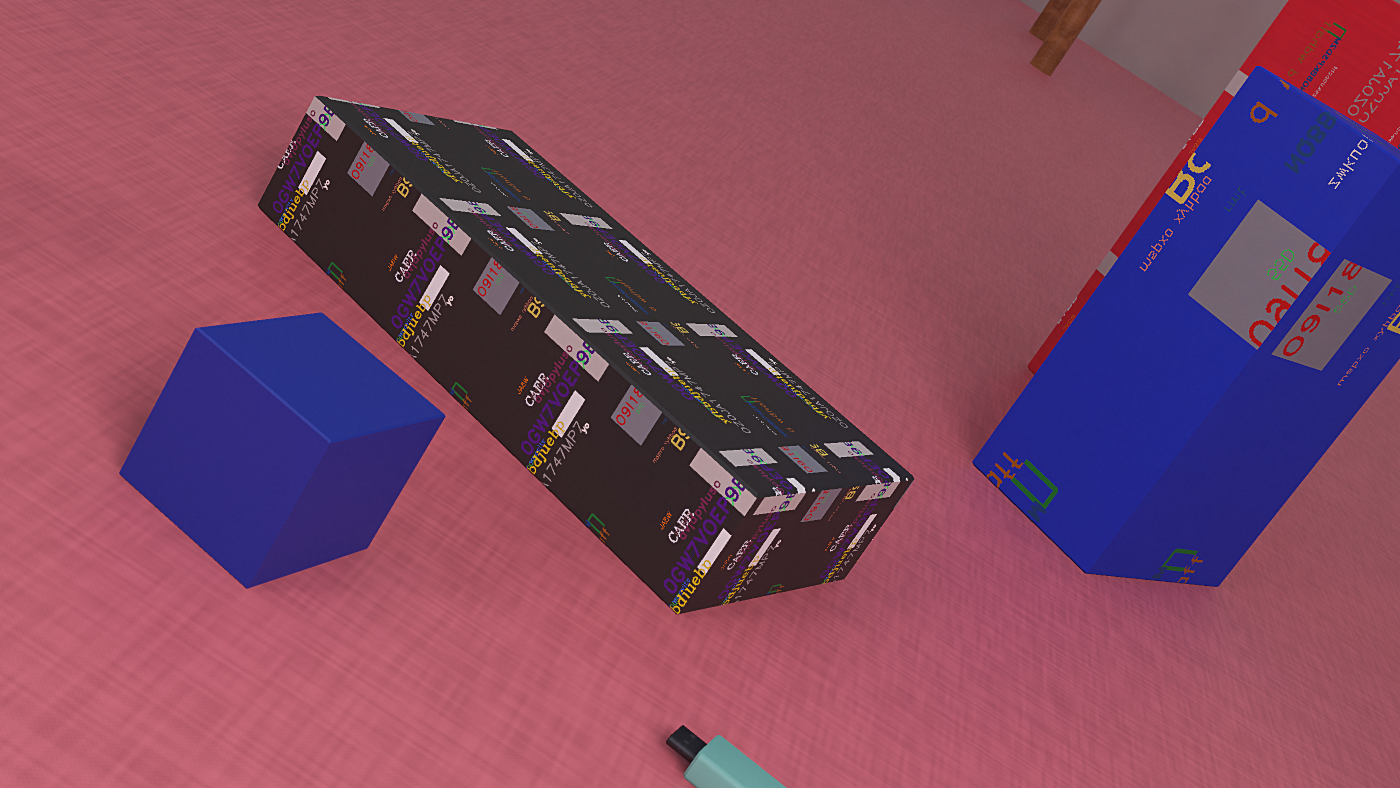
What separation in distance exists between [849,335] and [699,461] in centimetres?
29.9

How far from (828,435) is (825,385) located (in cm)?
16.6

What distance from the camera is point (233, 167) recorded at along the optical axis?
1.709 feet

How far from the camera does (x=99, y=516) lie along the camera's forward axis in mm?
341

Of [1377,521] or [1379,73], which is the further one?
[1377,521]

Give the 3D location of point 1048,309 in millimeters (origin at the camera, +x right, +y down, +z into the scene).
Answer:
(185, -45, 975)

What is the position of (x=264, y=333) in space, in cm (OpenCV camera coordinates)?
(-8.5, -1.2, 35.8)

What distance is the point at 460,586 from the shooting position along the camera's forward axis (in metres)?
0.39

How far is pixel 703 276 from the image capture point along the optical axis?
682mm

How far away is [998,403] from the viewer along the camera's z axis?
758mm

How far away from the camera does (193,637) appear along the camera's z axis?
1.068ft

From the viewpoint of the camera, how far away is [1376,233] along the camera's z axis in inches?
23.45

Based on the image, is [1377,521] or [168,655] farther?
[1377,521]

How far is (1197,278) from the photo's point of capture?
0.62 metres

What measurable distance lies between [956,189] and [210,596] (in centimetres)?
84.4

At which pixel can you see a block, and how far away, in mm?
(279, 444), 340 mm

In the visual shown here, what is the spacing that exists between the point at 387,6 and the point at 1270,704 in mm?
440

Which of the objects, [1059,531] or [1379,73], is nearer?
[1059,531]
